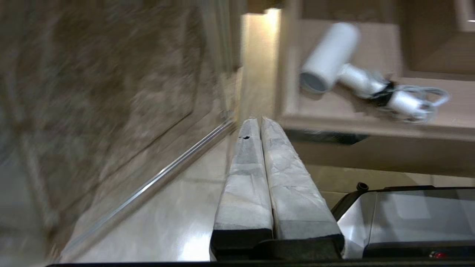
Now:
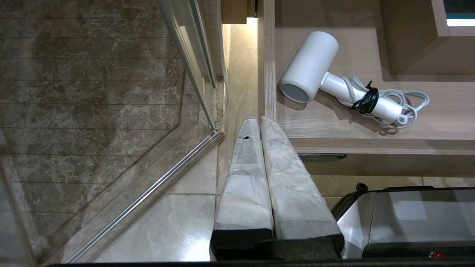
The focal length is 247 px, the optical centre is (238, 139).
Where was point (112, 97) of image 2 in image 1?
[129, 81]
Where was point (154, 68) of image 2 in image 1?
[171, 55]
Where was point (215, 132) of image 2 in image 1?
[228, 121]
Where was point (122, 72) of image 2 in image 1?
[139, 57]
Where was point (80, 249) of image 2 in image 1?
[91, 226]
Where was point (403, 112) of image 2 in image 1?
[420, 107]
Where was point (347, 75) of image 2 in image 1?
[366, 68]
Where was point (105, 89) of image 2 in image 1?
[122, 73]
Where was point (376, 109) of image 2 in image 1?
[394, 103]
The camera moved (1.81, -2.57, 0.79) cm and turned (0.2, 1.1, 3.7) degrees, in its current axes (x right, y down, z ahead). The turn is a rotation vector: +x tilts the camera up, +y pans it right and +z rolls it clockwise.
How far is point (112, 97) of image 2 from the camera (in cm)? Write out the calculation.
Same point in image 1: (129, 81)
Lens distortion: small
Corrected for the turn = (129, 81) rotated by (-0.2, -1.1, -3.7) degrees = (120, 89)
Shift in x = 120 - 112 = 8 px, too small to triangulate
Depth: about 72.8 cm
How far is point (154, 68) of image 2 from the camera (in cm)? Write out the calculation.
Same point in image 1: (171, 55)
Lens distortion: small
Corrected for the turn = (171, 55) rotated by (-0.2, -1.1, -3.7) degrees = (161, 60)
Shift in y = 60 - 68 = -8 px, too small to triangulate
Depth: about 75.3 cm
